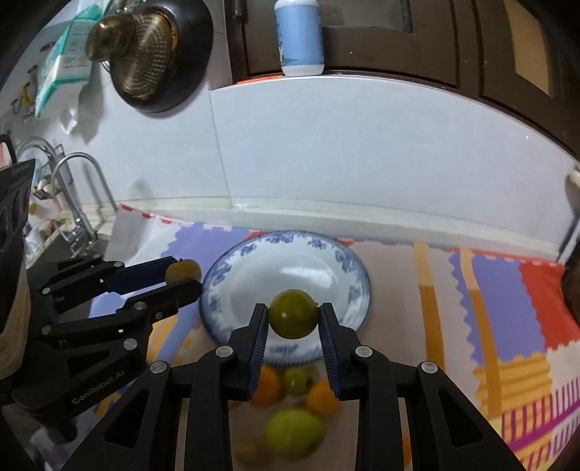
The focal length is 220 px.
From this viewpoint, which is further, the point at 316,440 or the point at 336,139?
the point at 336,139

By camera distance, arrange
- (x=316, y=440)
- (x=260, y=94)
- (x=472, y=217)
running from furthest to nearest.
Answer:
(x=472, y=217), (x=260, y=94), (x=316, y=440)

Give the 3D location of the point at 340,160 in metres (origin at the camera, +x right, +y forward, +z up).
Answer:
(0.064, 0.283, 0.121)

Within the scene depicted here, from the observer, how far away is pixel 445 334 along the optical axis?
0.690ft

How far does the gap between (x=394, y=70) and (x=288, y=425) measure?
0.432 metres

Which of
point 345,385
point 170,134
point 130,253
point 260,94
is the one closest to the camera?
point 345,385

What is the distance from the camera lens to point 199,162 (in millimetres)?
335

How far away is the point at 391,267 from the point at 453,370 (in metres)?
0.169

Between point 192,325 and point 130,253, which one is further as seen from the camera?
point 130,253

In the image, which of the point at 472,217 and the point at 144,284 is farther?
the point at 472,217

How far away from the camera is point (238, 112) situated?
26.6 centimetres

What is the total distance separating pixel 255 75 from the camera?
10.84 inches

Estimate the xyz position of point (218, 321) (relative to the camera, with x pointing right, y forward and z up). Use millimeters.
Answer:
(-88, 243, -85)

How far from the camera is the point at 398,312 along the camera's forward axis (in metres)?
0.245

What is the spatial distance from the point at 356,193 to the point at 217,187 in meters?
0.231

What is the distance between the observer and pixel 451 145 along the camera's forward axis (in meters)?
0.218

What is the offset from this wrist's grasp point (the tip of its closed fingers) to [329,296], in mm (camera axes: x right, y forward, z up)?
(44, 141, -22)

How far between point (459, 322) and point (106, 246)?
29.12 inches

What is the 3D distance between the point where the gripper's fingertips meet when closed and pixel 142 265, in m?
0.112

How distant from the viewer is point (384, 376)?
60 millimetres

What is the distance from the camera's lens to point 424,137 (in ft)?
0.741

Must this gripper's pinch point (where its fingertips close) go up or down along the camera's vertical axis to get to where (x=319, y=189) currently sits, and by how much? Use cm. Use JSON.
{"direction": "up", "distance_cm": 12.5}

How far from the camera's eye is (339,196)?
321 millimetres

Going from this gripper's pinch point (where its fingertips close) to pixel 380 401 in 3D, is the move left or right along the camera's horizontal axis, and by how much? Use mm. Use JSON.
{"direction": "right", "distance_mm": 24}

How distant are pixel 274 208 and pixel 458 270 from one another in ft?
1.033

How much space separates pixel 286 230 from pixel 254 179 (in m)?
0.097

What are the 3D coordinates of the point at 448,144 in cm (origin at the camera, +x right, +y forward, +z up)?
(20.5, 21.9, 13.9)
